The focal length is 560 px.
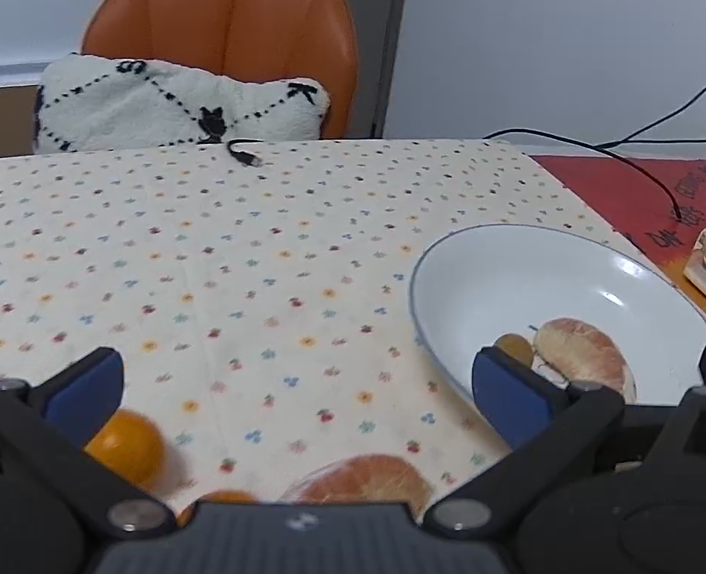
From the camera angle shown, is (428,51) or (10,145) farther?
(428,51)

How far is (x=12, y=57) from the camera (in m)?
1.302

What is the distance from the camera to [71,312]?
29.2 cm

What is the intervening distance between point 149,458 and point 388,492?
9.8 centimetres

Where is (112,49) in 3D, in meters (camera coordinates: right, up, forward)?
(-0.390, 0.381, 0.780)

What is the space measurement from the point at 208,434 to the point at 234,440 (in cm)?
1.2

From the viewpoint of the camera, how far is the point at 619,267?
0.360 m

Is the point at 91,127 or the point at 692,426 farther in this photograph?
the point at 91,127

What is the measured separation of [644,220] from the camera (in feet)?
1.695

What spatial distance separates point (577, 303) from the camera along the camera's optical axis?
357 millimetres

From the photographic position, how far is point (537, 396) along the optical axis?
4.35 inches

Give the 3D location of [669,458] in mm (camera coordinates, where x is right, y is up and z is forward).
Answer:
(47, -27, 71)

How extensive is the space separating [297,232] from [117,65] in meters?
0.552

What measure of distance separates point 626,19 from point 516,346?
3.089 ft

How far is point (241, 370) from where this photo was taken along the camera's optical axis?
28.4 cm

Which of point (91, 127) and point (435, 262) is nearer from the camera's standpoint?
point (435, 262)

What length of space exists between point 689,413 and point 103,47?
926 mm

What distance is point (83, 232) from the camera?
0.358m

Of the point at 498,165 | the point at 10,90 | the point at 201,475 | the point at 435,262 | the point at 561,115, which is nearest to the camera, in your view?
the point at 201,475

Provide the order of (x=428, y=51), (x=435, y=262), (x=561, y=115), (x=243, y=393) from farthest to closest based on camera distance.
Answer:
(x=428, y=51) → (x=561, y=115) → (x=435, y=262) → (x=243, y=393)

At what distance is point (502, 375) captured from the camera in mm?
128

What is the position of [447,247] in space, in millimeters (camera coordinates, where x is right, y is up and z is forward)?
(59, 24, 340)

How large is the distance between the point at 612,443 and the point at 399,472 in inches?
5.87
